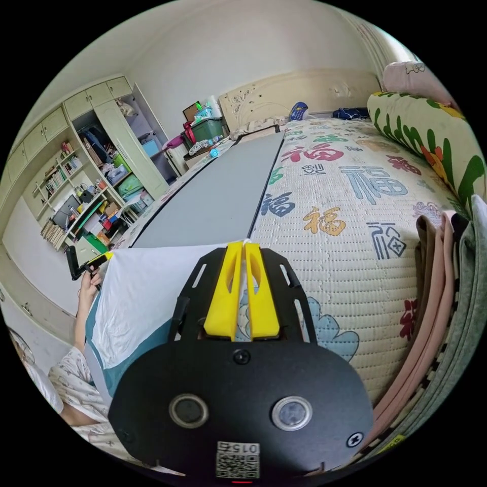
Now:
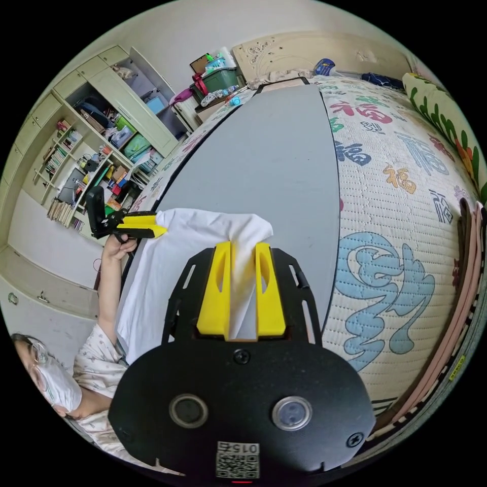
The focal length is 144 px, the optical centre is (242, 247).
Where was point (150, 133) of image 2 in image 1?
[143, 175]
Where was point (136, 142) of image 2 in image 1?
[130, 182]
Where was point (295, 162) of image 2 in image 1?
[220, 222]
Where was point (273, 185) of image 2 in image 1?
[197, 245]
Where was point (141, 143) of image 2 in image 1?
[134, 184]
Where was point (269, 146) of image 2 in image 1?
[210, 206]
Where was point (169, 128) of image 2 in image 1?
[161, 172]
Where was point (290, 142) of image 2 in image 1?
[226, 201]
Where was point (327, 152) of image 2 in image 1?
[250, 209]
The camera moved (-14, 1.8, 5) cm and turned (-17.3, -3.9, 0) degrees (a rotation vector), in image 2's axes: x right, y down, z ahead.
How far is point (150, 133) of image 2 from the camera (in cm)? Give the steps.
In image 1: (143, 175)
Lens distortion: too large to triangulate
Estimated depth ≈ 176.7 cm
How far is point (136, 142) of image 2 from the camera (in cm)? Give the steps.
In image 1: (130, 182)
Lens distortion: too large to triangulate
Estimated depth ≈ 168.4 cm
